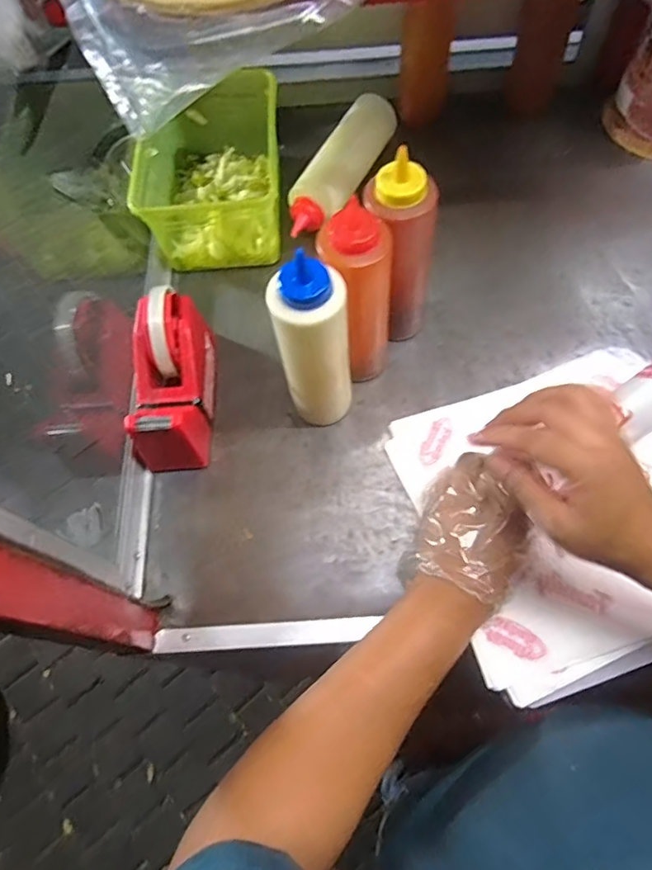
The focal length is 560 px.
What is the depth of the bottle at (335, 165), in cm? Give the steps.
Endpoints: (387, 100), (290, 235)
Actual span ≈ 19.3 cm
Span in pixels = √((387 − 290)² + (235 − 100)²) = 166 px
Depth = focal length × actual span / span in pixels = 560 × 19.3 / 166 = 65.1 cm
